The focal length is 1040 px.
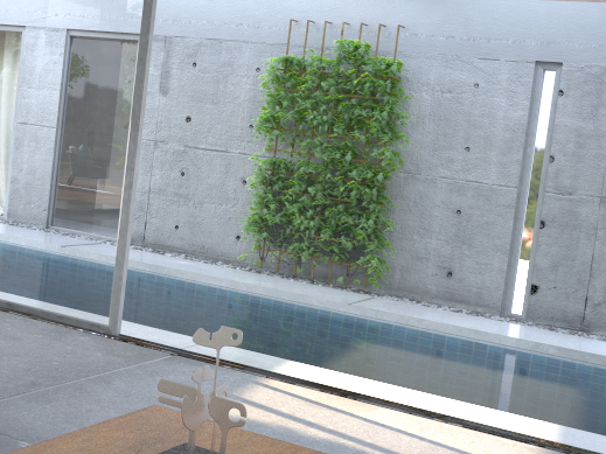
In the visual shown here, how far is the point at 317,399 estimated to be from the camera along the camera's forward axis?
6.27 metres

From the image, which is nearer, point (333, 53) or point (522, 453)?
point (522, 453)

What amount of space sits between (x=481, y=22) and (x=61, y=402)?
6403mm

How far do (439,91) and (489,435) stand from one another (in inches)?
202

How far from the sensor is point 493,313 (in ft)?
33.9

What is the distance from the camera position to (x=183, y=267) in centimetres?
1084

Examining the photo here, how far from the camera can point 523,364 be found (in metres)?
8.51

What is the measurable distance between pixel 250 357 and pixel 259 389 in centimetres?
83

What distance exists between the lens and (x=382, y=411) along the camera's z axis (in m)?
6.22

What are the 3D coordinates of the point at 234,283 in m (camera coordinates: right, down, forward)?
(-0.70, 0.56, 10.41)

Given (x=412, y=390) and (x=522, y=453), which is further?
(x=412, y=390)

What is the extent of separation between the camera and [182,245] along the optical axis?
38.7 feet

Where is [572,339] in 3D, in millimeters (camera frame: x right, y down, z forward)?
(2391, 997, 9586)

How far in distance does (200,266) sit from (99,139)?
399 cm

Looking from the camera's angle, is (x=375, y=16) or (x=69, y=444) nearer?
(x=69, y=444)

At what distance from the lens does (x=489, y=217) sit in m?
10.3

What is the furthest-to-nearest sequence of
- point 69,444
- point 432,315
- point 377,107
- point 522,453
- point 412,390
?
point 377,107 > point 432,315 > point 412,390 > point 522,453 > point 69,444

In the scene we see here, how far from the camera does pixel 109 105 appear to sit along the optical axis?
7.21 m

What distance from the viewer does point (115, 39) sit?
7170 millimetres

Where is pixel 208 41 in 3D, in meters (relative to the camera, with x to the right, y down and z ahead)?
(-1.06, -2.09, 11.57)

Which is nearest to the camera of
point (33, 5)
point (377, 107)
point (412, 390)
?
point (412, 390)

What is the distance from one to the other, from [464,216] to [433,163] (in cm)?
60

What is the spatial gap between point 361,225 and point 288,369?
12.5ft
